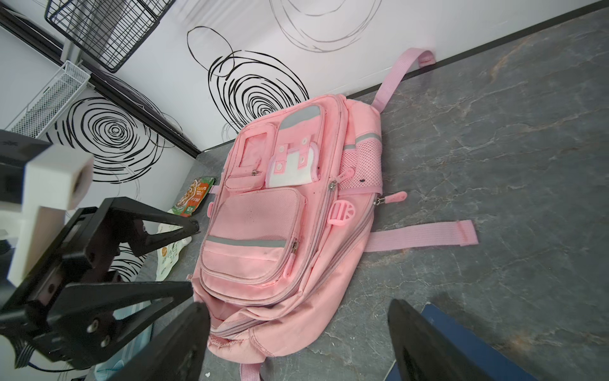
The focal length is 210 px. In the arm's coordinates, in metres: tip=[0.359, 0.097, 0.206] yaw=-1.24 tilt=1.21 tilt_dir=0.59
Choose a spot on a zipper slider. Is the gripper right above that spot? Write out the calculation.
Zipper slider: pixel (396, 197)
Going straight down, the gripper lands at: (402, 341)
Gap right in the picture ≈ 0.040 m (measured parallel to the ground, though from here the point appears left of the landing spot)
Gap up in the picture ≈ 0.148 m
Picture right, in the arm's axes = (cos(yaw), sin(yaw)) = (cos(-1.24), sin(-1.24)) = (0.325, -0.946)
Picture up, in the arm's axes = (-sin(yaw), cos(yaw)) = (0.946, 0.325)
Move = gap right × picture right + gap up × picture up = 0.040 × (0.325, -0.946) + 0.148 × (0.946, 0.325) = (0.153, 0.010) m
New position = tip + move = (0.359, 0.097) + (0.153, 0.010) = (0.512, 0.107) m
Length of the move = √(0.153² + 0.010²) = 0.153 m
Lined up (within 0.02 m)? 0.153 ≥ 0.02, so no
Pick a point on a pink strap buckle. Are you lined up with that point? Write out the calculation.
Pink strap buckle: pixel (343, 209)
Going straight down, the gripper lands at: (402, 341)
Gap right in the picture ≈ -0.023 m
Gap up in the picture ≈ 0.136 m
Picture right, in the arm's axes = (cos(yaw), sin(yaw)) = (cos(-1.24), sin(-1.24)) = (0.325, -0.946)
Picture up, in the arm's axes = (-sin(yaw), cos(yaw)) = (0.946, 0.325)
Move = gap right × picture right + gap up × picture up = -0.023 × (0.325, -0.946) + 0.136 × (0.946, 0.325) = (0.121, 0.066) m
New position = tip + move = (0.359, 0.097) + (0.121, 0.066) = (0.480, 0.163) m
Length of the move = √(0.121² + 0.066²) = 0.138 m
Lined up (within 0.02 m)? 0.138 ≥ 0.02, so no
